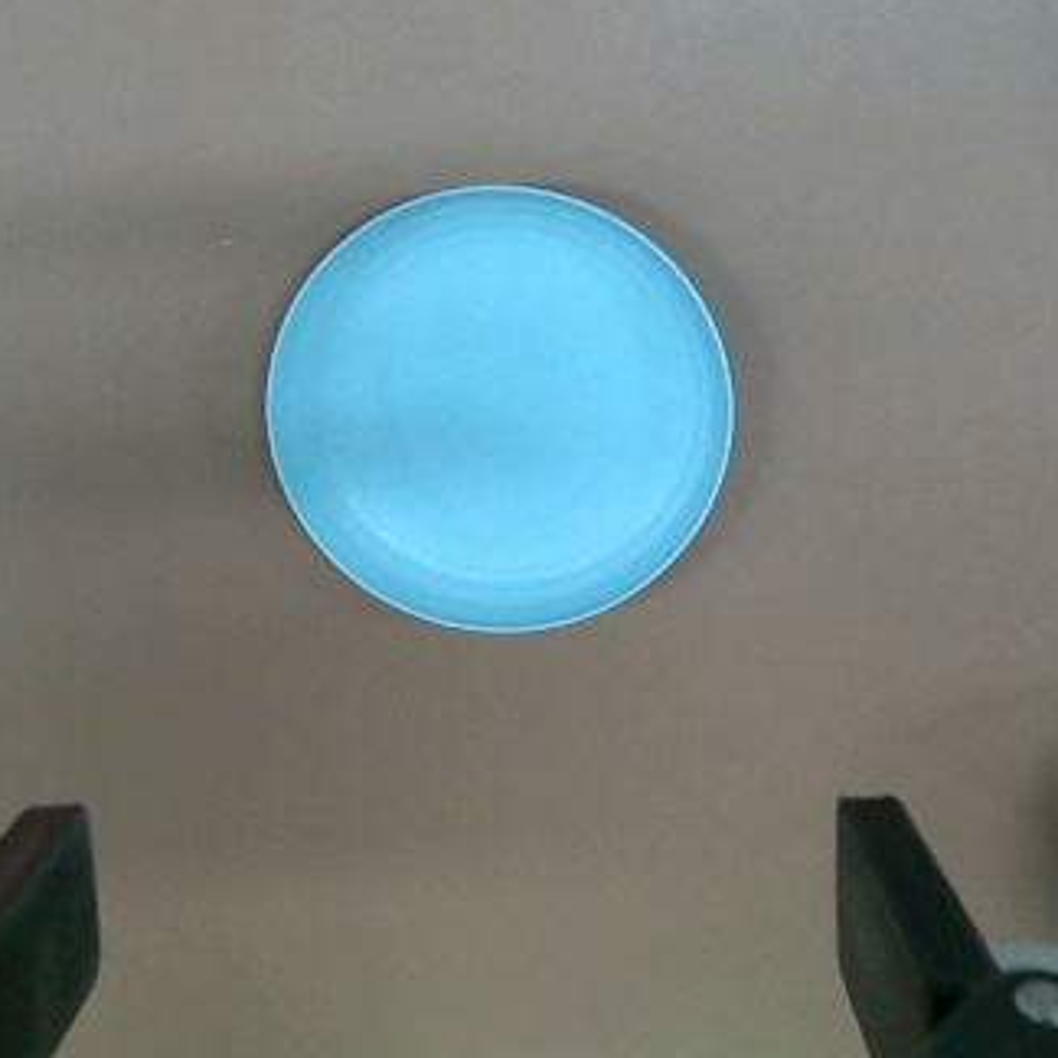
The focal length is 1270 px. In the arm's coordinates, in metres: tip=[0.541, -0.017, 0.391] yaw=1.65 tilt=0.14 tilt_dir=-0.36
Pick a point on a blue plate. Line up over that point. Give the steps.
Blue plate: at (497, 409)
Going straight down, the gripper lands at: (573, 275)
Error right in the image: about -0.034 m
Error up in the image: about -0.061 m
Image right, in the arm's axes = (cos(yaw), sin(yaw)) = (cos(1.65), sin(1.65)) = (-0.079, 0.997)
Image up, in the arm's axes = (-sin(yaw), cos(yaw)) = (-0.997, -0.079)
Move = error right * image right + error up * image up = -0.034 * (-0.079, 0.997) + (-0.061) * (-0.997, -0.079) = (0.064, -0.029) m
New position = tip + move = (0.541, -0.017) + (0.064, -0.029) = (0.605, -0.046) m
Distance to move = sqrt(0.064^2 + (-0.029)^2) = 0.070 m
Lined up before the move (within 0.02 m)? 0.070 >= 0.02, so no
